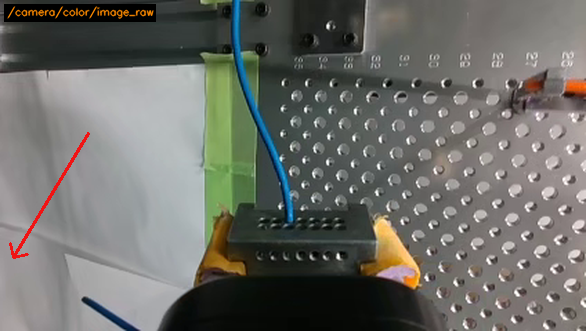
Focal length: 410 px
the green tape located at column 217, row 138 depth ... 0.360 meters.
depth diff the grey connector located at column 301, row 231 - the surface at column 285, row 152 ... -0.222 meters.
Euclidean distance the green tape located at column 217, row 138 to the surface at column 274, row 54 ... 0.087 meters.
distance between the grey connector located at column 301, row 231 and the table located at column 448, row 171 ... 0.209 meters.
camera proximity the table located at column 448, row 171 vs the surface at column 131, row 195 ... The table located at column 448, row 171.
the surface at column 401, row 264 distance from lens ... 0.112 meters.
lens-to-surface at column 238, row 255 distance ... 0.114 meters.
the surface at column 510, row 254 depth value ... 0.289 meters.
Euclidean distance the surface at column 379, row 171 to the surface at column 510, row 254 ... 0.106 meters.
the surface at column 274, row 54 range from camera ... 0.330 meters.
